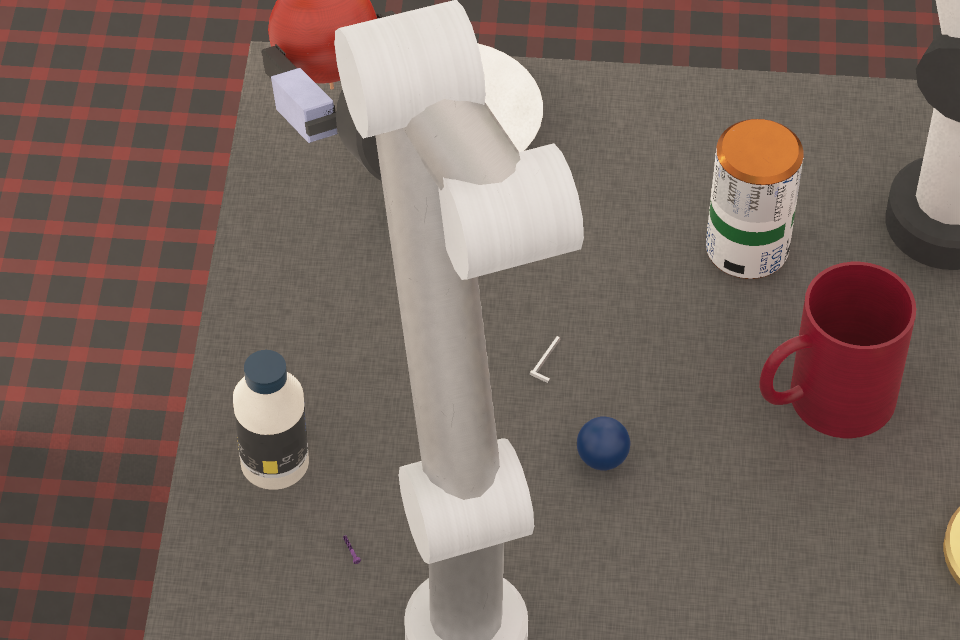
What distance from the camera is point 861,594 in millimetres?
1893

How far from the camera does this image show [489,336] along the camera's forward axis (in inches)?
80.08

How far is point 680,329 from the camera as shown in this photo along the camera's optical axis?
80.27 inches

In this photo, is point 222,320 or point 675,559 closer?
point 675,559

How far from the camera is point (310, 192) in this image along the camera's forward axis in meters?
2.123

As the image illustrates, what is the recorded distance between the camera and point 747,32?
10.090 ft

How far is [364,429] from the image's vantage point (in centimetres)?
198.0

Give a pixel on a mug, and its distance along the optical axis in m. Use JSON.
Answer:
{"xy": [841, 371], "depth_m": 1.913}

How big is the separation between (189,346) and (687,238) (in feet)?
2.784

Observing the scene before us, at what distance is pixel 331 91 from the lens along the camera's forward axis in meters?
2.190

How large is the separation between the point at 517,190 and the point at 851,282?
1.626ft

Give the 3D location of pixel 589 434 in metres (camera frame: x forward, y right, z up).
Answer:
(1.934, 0.080, -0.084)

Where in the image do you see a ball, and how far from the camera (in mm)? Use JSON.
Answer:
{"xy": [603, 443], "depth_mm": 1929}

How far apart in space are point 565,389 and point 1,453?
902 millimetres

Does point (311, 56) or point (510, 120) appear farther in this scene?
point (510, 120)

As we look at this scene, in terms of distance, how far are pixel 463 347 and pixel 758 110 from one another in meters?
0.632

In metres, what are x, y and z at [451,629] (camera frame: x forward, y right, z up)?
(1.809, -0.020, -0.213)

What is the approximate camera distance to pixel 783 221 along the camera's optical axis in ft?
6.627
